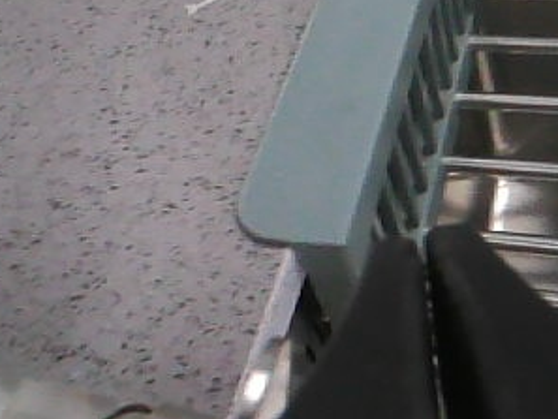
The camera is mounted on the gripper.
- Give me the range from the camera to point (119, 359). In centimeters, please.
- roughly 27.1 centimeters
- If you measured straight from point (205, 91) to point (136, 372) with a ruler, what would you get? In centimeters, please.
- roughly 11.4 centimeters
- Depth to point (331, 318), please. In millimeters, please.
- roughly 272 millimeters
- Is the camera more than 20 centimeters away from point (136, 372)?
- yes
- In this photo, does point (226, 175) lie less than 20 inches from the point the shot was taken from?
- yes
